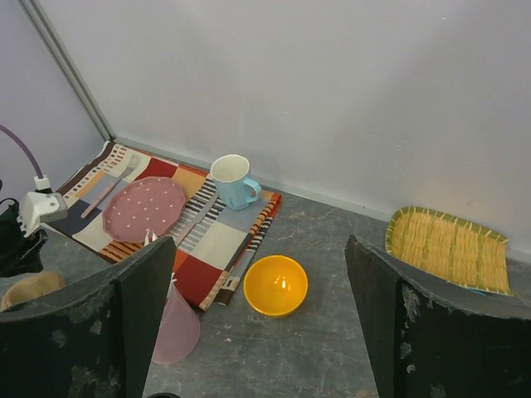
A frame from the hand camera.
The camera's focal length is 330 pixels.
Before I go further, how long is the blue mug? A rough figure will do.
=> 12 centimeters.
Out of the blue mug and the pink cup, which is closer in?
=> The pink cup.
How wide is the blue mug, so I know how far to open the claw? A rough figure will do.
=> 8 centimeters.
